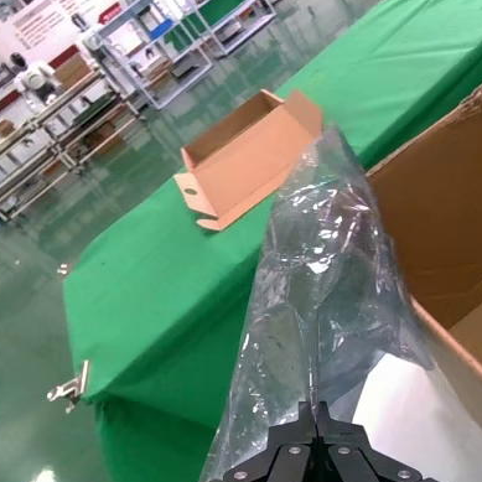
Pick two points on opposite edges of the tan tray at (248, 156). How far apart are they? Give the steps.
True span ≈ 29.4 cm
Opposite edges: (185, 201), (316, 106)
Span in the image = √((316 - 185)² + (201 - 106)²) = 162 px
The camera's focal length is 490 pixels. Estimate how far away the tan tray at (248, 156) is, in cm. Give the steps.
Distance from the camera = focal length × true span / span in the image = 490 × 29.4 / 162 = 88.9 cm
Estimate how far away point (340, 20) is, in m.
5.174
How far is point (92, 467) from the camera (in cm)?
186.0
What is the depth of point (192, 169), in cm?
103.9
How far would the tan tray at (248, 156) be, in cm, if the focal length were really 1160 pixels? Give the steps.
Distance from the camera = focal length × true span / span in the image = 1160 × 29.4 / 162 = 210.5 cm
